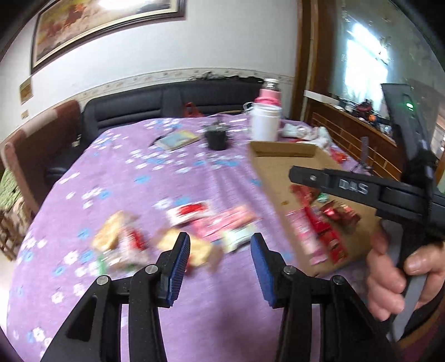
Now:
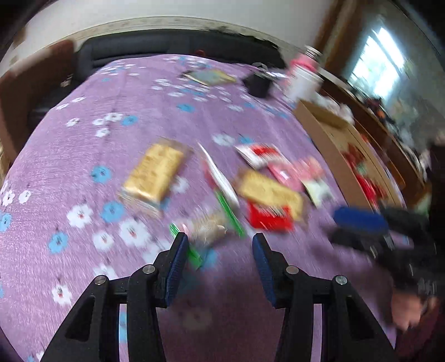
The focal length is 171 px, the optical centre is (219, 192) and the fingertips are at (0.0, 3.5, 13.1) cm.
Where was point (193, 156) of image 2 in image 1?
[134, 221]
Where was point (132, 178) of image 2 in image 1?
[97, 237]
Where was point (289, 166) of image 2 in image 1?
[210, 219]
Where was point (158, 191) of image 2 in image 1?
[108, 245]
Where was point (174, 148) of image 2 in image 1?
[122, 216]
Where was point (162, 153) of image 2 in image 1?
[114, 220]
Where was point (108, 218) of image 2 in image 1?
[85, 259]
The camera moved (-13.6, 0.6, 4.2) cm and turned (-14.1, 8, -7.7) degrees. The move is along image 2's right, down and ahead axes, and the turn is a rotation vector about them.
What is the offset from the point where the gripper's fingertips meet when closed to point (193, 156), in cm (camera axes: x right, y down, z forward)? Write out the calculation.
Same point in image 1: (134, 221)
Lens distortion: too large to triangulate
Depth ≈ 18.5 cm
Right of the camera = (x − centre x) × depth ÷ focal length = (193 − 219) × 18.5 ÷ 171 = -2.8 cm
Down from the camera = (y − centre y) × depth ÷ focal length = (156 − 192) × 18.5 ÷ 171 = -3.9 cm
From the fingertips = (right, down, depth) − fingertips = (-2.8, -3.9, 18.5) − (0.0, 3.5, 13.1) = (-2.8, -7.4, 5.4) cm
Between the fingers? no
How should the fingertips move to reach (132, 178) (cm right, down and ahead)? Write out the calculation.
Same point in image 1: (97, 237)
Lens distortion: too large to triangulate
Depth ≈ 13.7 cm
Right of the camera ≈ -7.7 cm
Down from the camera ≈ -1.2 cm
From the fingertips = (right, down, depth) − fingertips = (-7.7, -1.2, 13.7) − (0.0, 3.5, 13.1) = (-7.7, -4.7, 0.6) cm
Between the fingers? no
